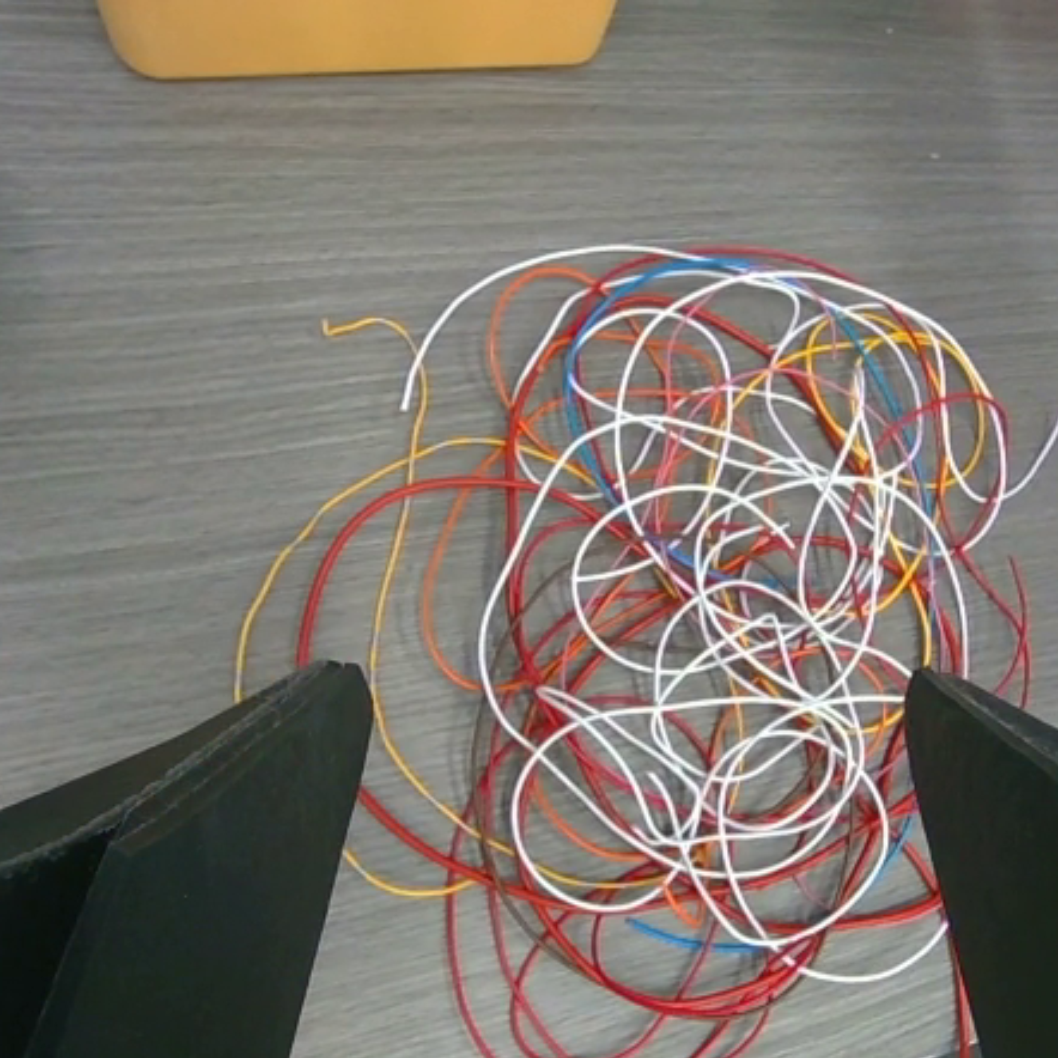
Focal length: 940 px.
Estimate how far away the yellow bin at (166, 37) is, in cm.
32.7
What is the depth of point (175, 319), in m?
0.314
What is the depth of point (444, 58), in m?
0.350
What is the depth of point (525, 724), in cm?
32.0
